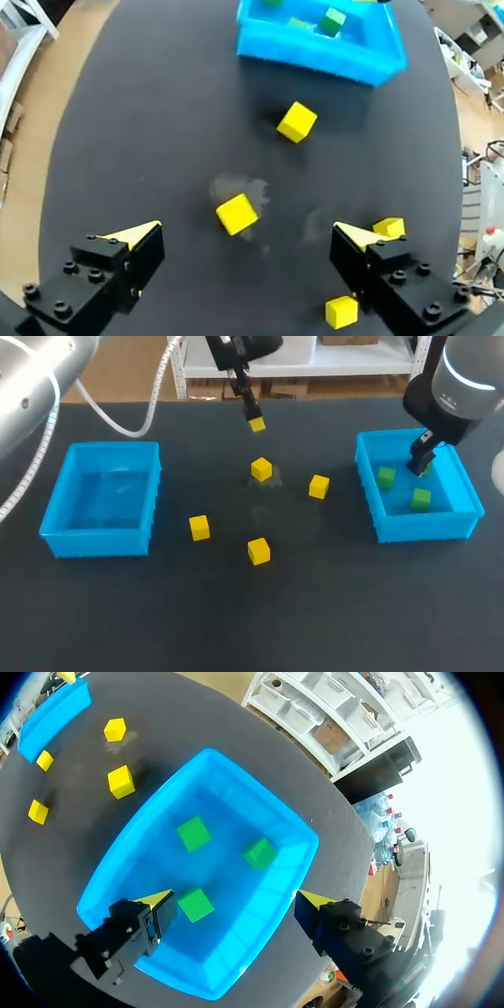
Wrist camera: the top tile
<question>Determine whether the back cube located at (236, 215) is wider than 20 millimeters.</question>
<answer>Yes.</answer>
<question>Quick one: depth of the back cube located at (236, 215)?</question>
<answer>~21.8 centimeters.</answer>
